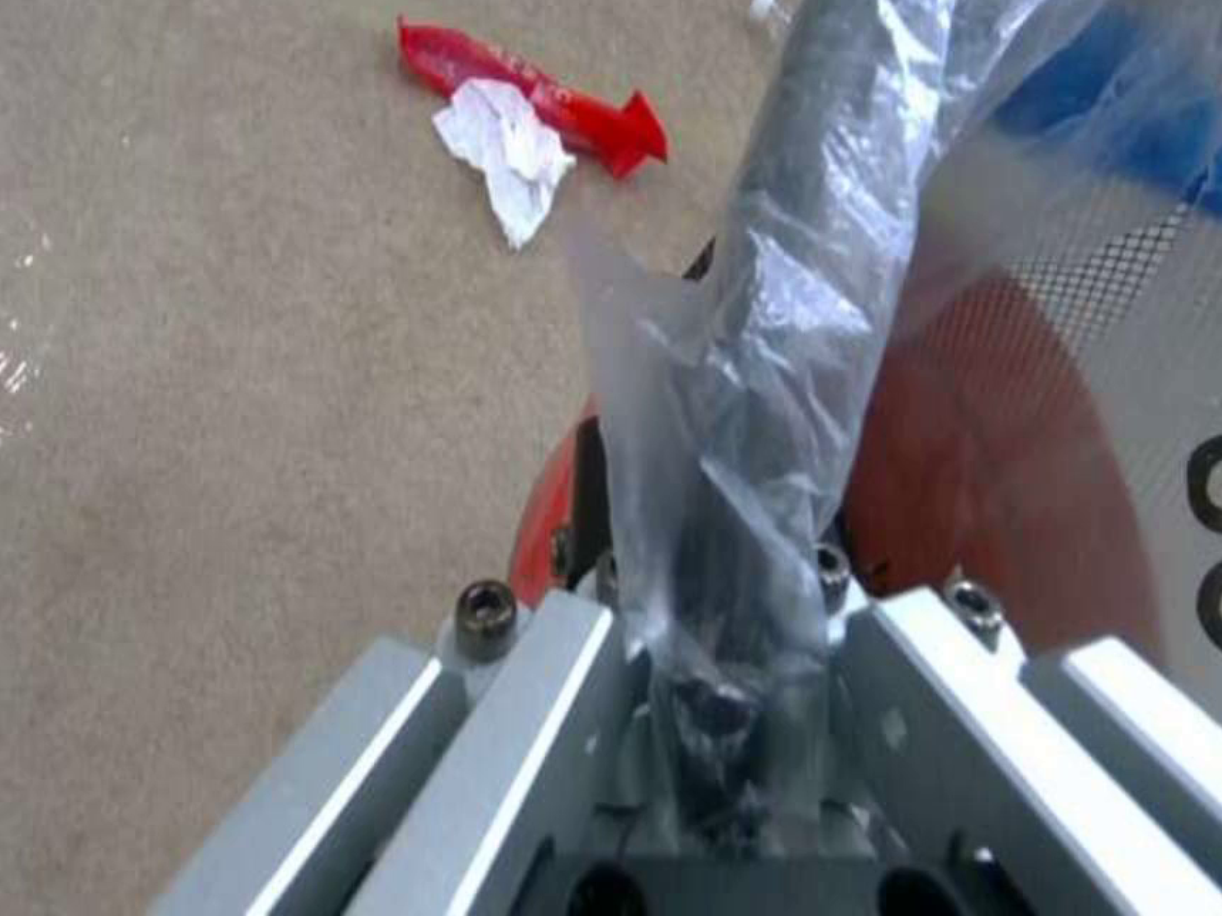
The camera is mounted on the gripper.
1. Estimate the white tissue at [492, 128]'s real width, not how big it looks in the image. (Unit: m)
0.064
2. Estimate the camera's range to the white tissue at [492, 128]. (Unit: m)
0.559
